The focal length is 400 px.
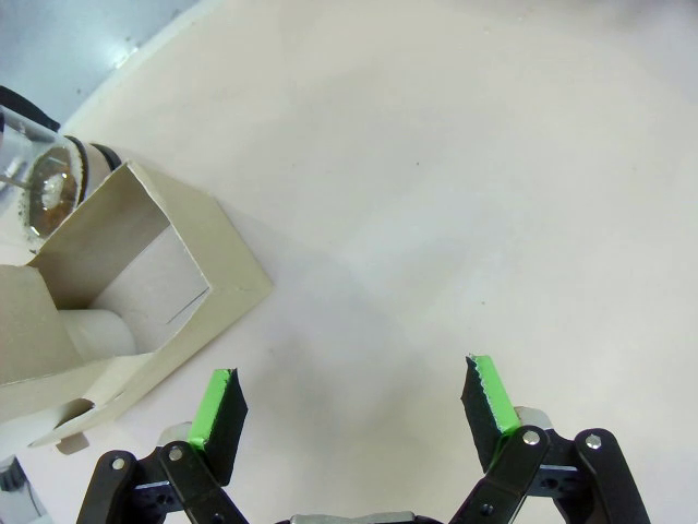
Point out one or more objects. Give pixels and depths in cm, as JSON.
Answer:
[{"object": "brown cardboard carrier", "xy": [143, 295], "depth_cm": 25.8}]

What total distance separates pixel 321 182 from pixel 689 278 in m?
0.27

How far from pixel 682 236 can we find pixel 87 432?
48.7cm

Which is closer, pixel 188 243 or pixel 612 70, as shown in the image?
pixel 188 243

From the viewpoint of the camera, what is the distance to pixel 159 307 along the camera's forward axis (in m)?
0.26

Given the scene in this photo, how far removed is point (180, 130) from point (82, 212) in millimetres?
117

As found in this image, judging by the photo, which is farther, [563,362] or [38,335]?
[563,362]

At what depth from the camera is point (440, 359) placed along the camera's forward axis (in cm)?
23.0

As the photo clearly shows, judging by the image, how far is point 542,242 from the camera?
22.6cm

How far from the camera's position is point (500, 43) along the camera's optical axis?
0.777ft

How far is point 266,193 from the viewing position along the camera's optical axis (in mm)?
252

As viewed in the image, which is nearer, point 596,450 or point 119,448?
point 596,450

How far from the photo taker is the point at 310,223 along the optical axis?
0.25m

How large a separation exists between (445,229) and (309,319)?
0.10 m

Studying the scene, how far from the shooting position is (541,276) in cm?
22.4

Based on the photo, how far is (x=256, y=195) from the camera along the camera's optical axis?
25.2 cm

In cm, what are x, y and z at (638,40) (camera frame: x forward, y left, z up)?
(22.1, -23.6, 18.5)

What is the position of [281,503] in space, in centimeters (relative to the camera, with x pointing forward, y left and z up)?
(23.6, 4.6, -16.2)
